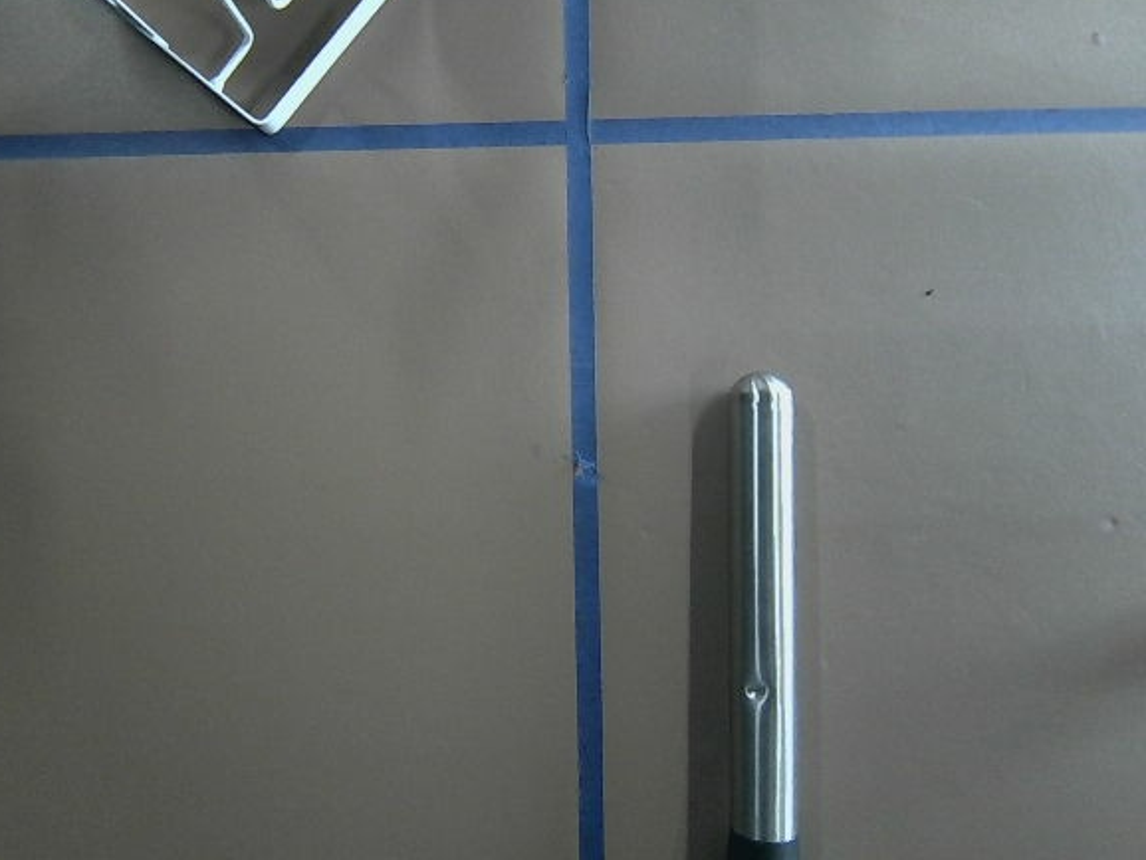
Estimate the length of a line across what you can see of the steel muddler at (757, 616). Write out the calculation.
True size ≈ 2.3 cm
Edge pixels: (732, 616), (794, 616)
Apparent size = 794 − 732 = 62 px
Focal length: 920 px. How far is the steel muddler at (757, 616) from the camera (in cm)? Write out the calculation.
Distance from the camera = focal length × true size / apparent size = 920 × 2.3 / 62 = 34.1 cm
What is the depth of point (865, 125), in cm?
36.4
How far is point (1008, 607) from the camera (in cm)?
36.0
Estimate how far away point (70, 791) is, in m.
0.364
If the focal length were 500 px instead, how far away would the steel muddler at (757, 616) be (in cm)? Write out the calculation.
Distance from the camera = focal length × true size / apparent size = 500 × 2.3 / 62 = 18.5 cm
